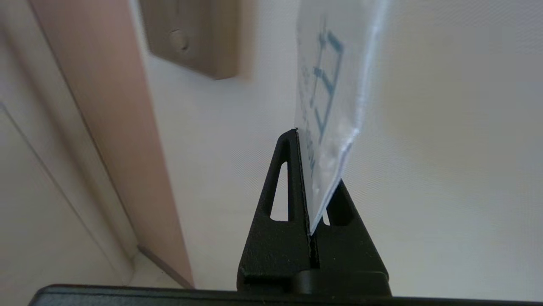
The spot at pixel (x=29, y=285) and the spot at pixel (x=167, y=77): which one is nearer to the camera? The spot at pixel (x=167, y=77).
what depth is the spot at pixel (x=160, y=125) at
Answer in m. Approx. 0.298 m.
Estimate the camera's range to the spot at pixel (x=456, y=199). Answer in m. Approx. 0.166 m.
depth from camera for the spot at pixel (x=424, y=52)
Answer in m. Approx. 0.129 m.
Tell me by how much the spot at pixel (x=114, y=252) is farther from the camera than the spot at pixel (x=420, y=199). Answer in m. Approx. 0.583 m.
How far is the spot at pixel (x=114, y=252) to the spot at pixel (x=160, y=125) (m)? Approx. 0.646 m.
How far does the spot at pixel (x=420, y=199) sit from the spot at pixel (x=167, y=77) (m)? Approx. 0.223 m.
